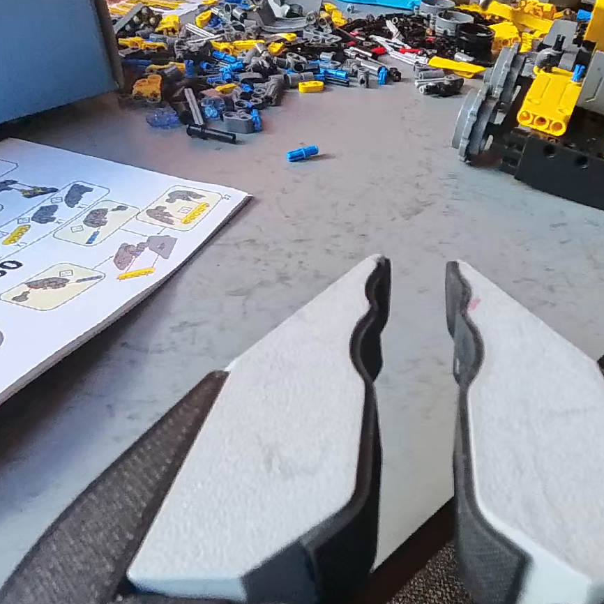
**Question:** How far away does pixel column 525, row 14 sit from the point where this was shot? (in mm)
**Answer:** The camera is 458 mm from pixel column 525, row 14.

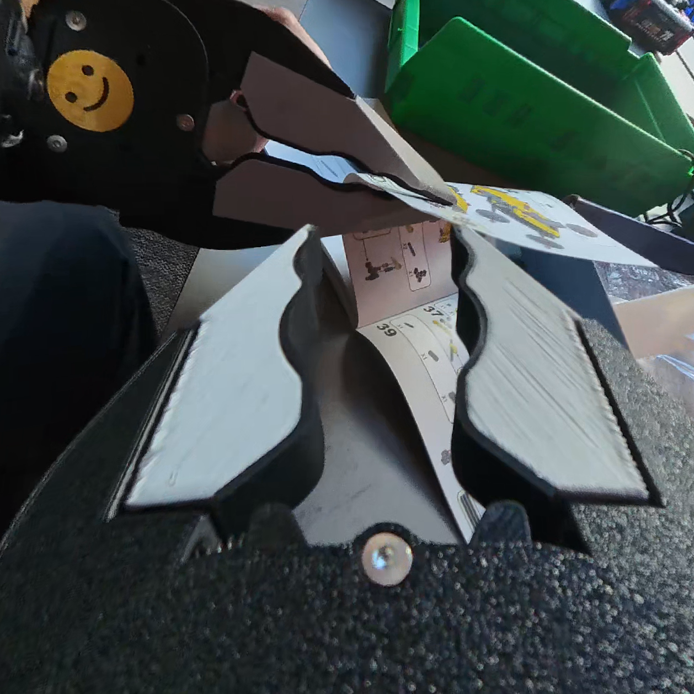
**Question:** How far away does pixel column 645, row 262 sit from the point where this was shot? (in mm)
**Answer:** The camera is 192 mm from pixel column 645, row 262.

